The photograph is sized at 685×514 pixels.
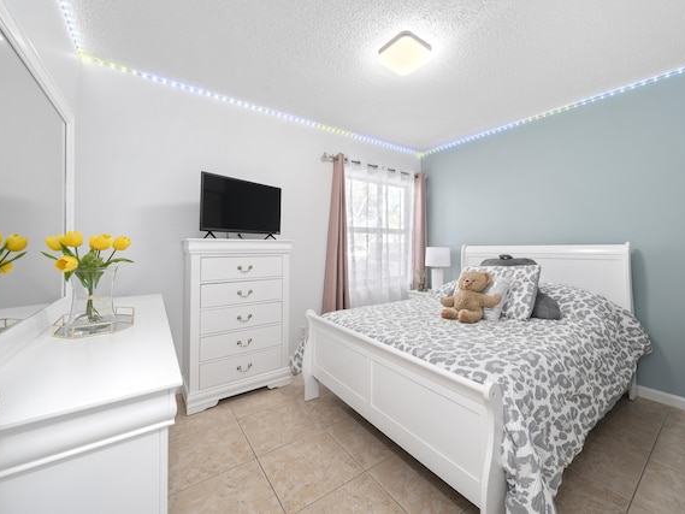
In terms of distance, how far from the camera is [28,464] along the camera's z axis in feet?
1.82

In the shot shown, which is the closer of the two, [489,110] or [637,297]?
[637,297]

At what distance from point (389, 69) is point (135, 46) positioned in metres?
1.71

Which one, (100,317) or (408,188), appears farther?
(408,188)

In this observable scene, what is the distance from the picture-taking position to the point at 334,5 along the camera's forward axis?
1.61 metres

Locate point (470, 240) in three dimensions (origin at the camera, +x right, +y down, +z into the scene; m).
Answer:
(1.50, -0.20, 3.43)

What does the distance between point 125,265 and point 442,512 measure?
249 centimetres

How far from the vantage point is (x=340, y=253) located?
321cm

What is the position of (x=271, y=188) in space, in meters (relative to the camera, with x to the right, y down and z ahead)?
(-0.62, -0.61, 2.67)

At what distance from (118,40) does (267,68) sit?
3.01ft

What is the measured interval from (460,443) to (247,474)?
1089 mm

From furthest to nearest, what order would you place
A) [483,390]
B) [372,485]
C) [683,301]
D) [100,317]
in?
[683,301]
[372,485]
[100,317]
[483,390]

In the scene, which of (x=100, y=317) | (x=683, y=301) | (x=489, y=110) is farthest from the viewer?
(x=489, y=110)

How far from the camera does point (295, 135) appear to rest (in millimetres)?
3023

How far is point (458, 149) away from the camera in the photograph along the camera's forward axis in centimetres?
357

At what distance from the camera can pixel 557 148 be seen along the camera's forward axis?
2.70m

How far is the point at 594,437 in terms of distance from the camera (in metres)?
1.79

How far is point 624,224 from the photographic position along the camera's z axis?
2.32 metres

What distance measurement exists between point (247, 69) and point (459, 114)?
1947 mm

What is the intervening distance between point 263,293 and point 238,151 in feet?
4.34

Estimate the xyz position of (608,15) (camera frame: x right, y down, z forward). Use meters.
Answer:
(1.48, -1.34, 1.60)

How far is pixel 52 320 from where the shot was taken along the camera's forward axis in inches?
46.6

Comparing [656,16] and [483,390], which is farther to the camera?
[656,16]
